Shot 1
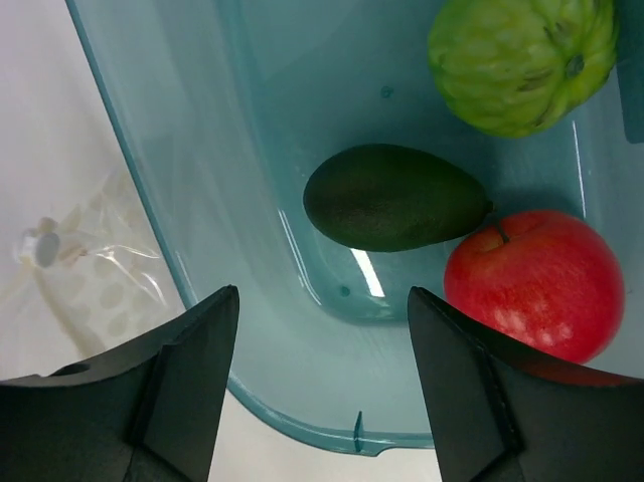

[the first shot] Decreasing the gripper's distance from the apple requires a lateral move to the right.
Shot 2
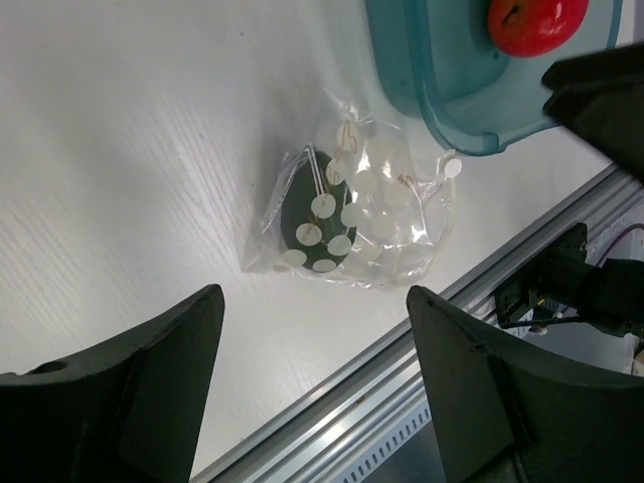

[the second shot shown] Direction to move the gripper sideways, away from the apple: left.
